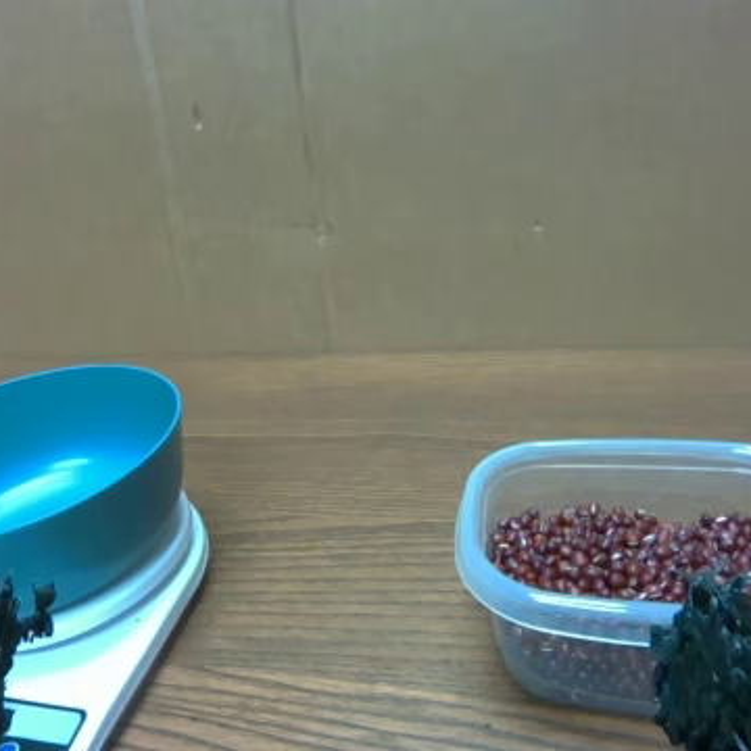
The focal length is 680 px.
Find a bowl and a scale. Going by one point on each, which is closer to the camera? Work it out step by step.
Bowl: pixel (17, 489), depth ~ 40.7 cm
Scale: pixel (78, 674), depth ~ 30.3 cm
Depths: 30.3 < 40.7
Answer: scale
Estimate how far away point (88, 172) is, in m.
0.64
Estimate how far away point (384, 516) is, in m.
0.42
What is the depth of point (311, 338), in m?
0.66
